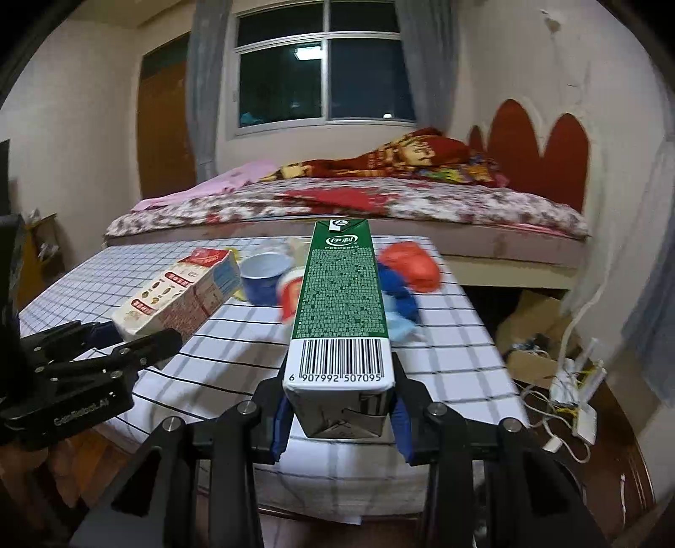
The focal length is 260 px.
### Which has more distance from the camera: the point at (432, 238) or the point at (166, 165)?
a: the point at (432, 238)
b: the point at (166, 165)
b

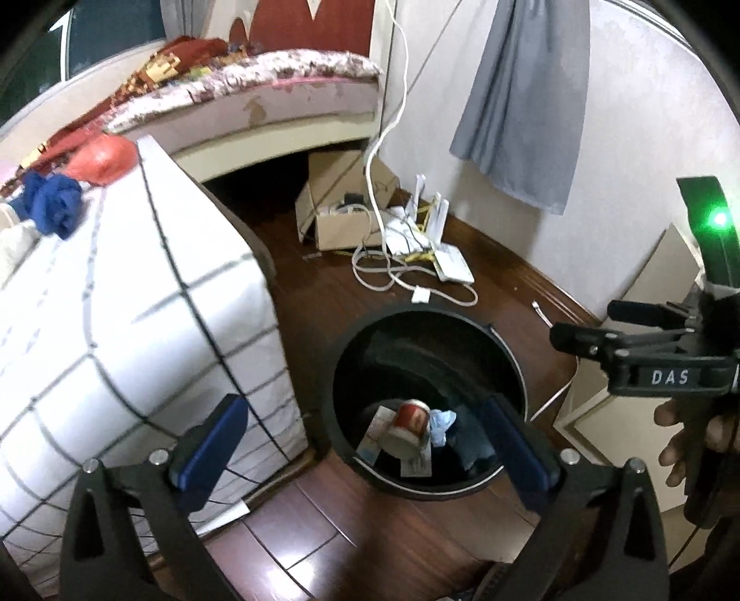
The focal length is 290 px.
### Which has more distance from the camera: the point at (334, 110) or the point at (460, 528)?
a: the point at (460, 528)
b: the point at (334, 110)
b

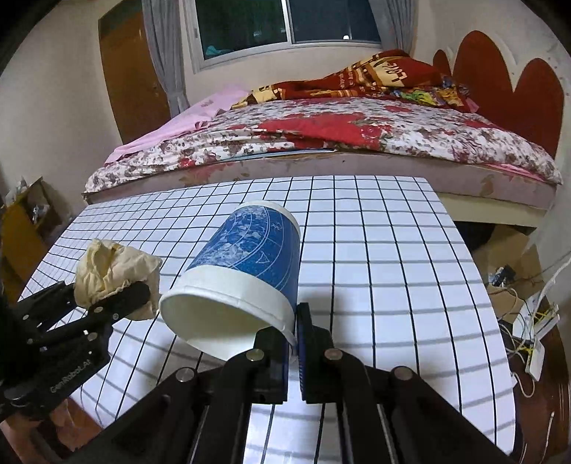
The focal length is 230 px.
### Which has more distance from the camera: the point at (287, 315) or the point at (324, 210)?
a: the point at (324, 210)
b: the point at (287, 315)
a

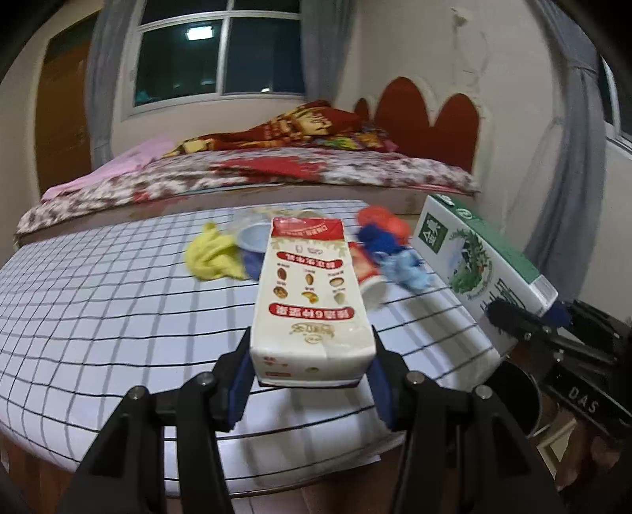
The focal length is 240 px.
### Which has more distance from the camera: the point at (373, 133) or the point at (240, 281)?
a: the point at (240, 281)
b: the point at (373, 133)
b

